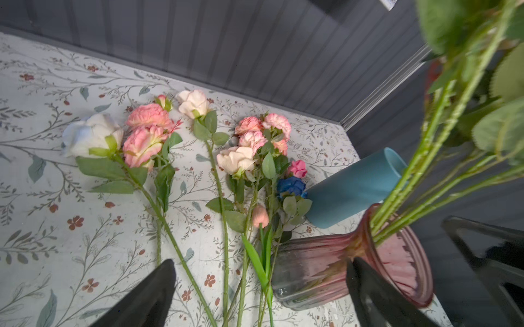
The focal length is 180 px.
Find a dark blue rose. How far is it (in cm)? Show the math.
Position in the image: (292, 185)
Edge pixels: (277, 183), (305, 188)
Apparent span = √((305 - 277)² + (188 - 183)²) = 28 px
Real span ≈ 5.9 cm
Distance = focal length · real span / apparent span = 180 · 5.9 / 28 = 37.9 cm
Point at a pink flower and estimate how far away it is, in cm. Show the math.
Position in the image: (253, 140)
Edge pixels: (245, 133), (258, 148)
Apparent span = √((258 - 245)² + (148 - 133)²) = 20 px
Real span ≈ 4.4 cm
Distance = focal length · real span / apparent span = 180 · 4.4 / 20 = 39.6 cm
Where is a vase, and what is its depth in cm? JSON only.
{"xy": [308, 282], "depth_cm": 25.8}
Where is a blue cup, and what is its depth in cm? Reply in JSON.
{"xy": [361, 185], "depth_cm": 33.5}
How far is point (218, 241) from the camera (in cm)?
32.3
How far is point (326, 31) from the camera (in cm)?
50.1
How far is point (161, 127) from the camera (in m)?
0.317
